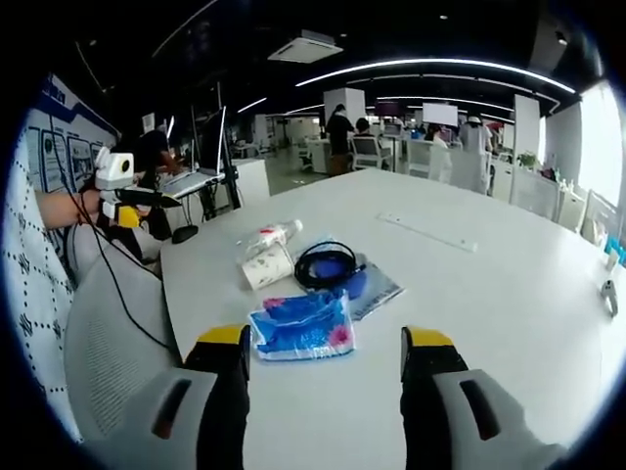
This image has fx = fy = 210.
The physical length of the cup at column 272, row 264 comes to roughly 8.1 centimetres.
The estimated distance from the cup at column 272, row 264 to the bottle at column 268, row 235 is 10.9 centimetres.
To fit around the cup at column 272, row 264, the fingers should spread 5.5 centimetres.
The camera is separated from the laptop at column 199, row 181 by 60.8 centimetres.
